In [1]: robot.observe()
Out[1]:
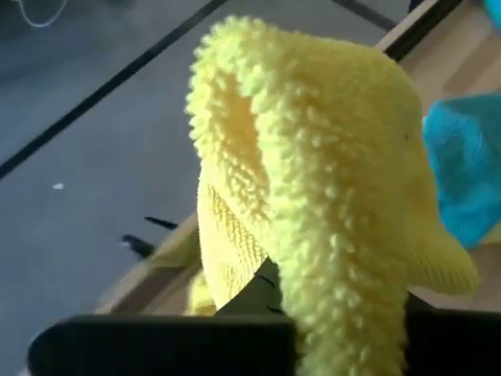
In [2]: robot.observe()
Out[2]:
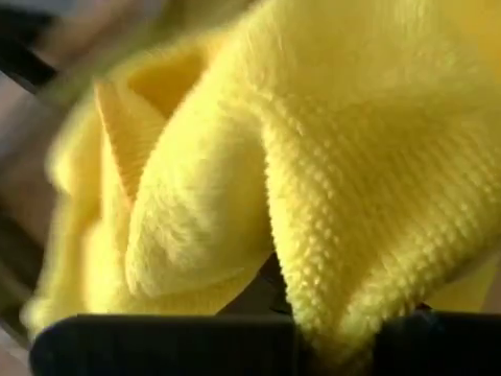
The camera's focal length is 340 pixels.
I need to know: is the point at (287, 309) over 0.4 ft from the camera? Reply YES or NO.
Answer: NO.
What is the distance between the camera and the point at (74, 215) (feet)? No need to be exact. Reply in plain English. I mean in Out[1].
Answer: About 5 ft from the camera.
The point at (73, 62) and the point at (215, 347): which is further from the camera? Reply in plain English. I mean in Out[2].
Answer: My answer is the point at (73, 62).
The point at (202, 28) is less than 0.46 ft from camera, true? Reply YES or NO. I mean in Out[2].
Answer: NO.
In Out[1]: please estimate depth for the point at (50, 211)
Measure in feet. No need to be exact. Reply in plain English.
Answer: About 5 ft from the camera.
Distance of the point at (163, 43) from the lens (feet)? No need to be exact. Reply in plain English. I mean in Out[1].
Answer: 6 ft.
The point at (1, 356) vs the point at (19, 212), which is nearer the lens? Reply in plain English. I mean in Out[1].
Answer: Pretty sure it's the point at (1, 356).
